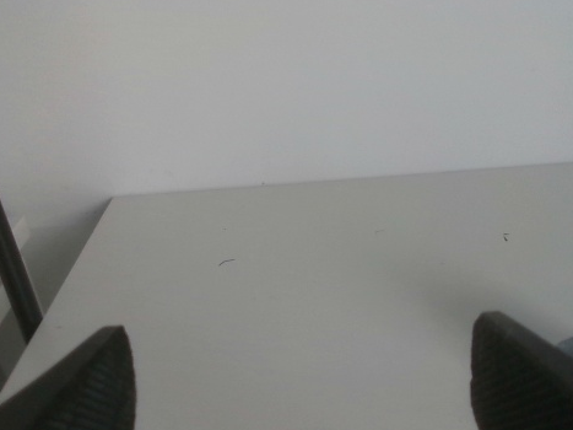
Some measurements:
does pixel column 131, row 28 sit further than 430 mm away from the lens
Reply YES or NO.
YES
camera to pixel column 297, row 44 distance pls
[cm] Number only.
57.9
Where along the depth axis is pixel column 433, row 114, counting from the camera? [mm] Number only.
616
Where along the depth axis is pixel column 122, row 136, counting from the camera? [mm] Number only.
631
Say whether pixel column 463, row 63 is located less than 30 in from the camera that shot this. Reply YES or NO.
YES
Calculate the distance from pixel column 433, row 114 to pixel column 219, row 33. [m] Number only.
0.248
